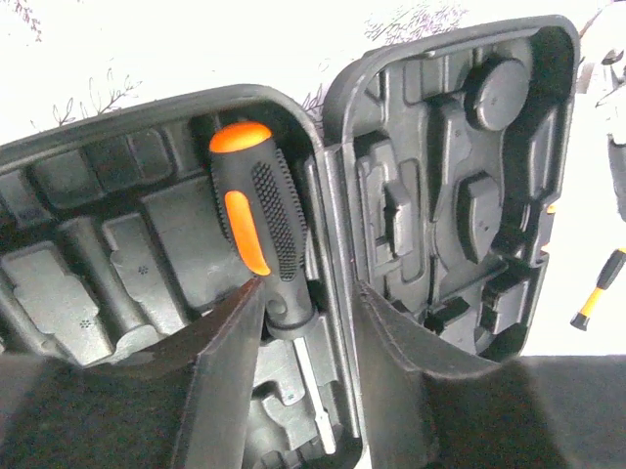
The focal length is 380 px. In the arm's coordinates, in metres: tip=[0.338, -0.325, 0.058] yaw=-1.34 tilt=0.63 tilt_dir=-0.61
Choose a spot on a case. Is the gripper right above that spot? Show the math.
Case: pixel (428, 185)
Going straight down, the gripper lands at: (291, 272)
Gap right in the picture ~ 0.091 m
Gap up in the picture ~ 0.019 m
Picture right, in the arm's axes = (cos(yaw), sin(yaw)) = (cos(-1.34), sin(-1.34)) = (0.229, -0.973)
Picture up, in the arm's axes = (-sin(yaw), cos(yaw)) = (0.973, 0.229)
Move = gap right * picture right + gap up * picture up = 0.091 * (0.229, -0.973) + 0.019 * (0.973, 0.229) = (0.039, -0.084) m
Goal = tip + move = (0.338, -0.325) + (0.039, -0.084) = (0.377, -0.409) m
Length of the move = sqrt(0.039**2 + (-0.084)**2) = 0.093 m
Lined up (within 0.02 m)? 0.093 >= 0.02, so no
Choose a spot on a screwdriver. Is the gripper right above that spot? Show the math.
Screwdriver: pixel (261, 215)
Going straight down, the gripper lands at: (291, 272)
Gap right in the picture ~ -0.012 m
Gap up in the picture ~ 0.028 m
Picture right, in the arm's axes = (cos(yaw), sin(yaw)) = (cos(-1.34), sin(-1.34)) = (0.229, -0.973)
Picture up, in the arm's axes = (-sin(yaw), cos(yaw)) = (0.973, 0.229)
Move = gap right * picture right + gap up * picture up = -0.012 * (0.229, -0.973) + 0.028 * (0.973, 0.229) = (0.024, 0.018) m
Goal = tip + move = (0.338, -0.325) + (0.024, 0.018) = (0.362, -0.307) m
Length of the move = sqrt(0.024**2 + 0.018**2) = 0.030 m
Lined up (within 0.02 m)? 0.030 >= 0.02, so no
